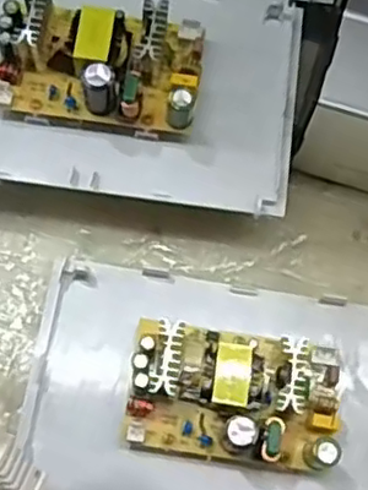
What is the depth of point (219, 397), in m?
0.330
